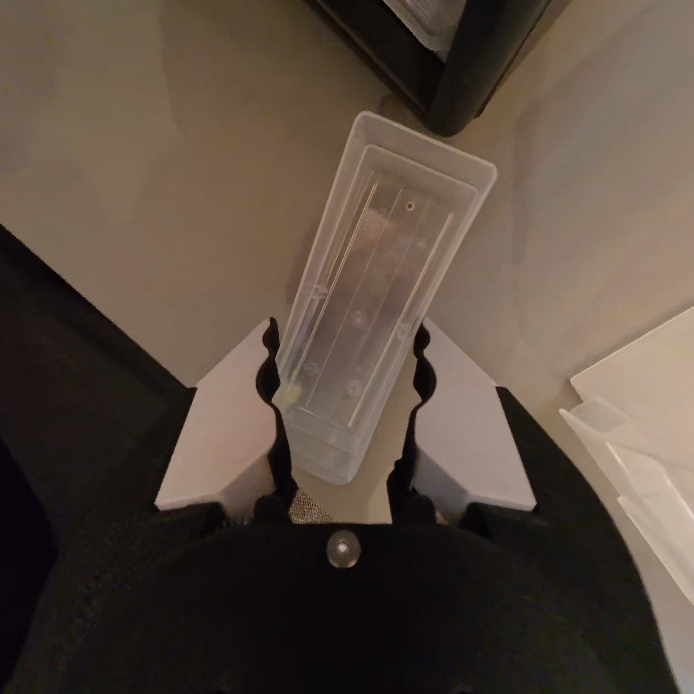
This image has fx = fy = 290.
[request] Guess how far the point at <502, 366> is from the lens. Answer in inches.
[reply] Somewhere near 7 inches.
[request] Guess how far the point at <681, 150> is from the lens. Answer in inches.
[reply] Somewhere near 5 inches.
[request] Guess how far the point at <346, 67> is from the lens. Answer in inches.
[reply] Somewhere near 5 inches.
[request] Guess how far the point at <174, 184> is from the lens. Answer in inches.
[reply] Somewhere near 6 inches.
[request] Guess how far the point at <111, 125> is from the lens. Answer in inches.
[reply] Somewhere near 6 inches.
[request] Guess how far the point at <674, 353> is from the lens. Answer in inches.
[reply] Somewhere near 6 inches.
